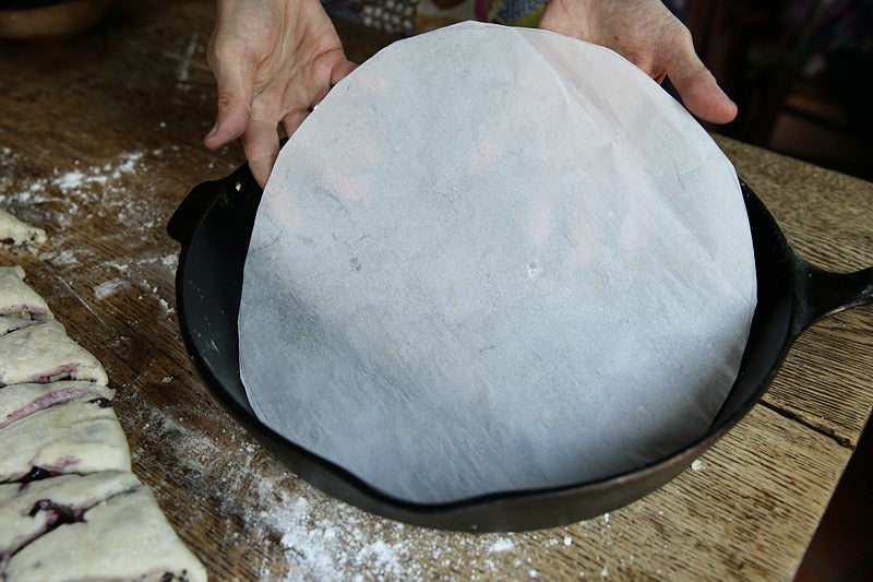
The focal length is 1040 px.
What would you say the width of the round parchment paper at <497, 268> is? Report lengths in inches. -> 10.6
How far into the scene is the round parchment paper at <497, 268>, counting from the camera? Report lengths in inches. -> 21.8
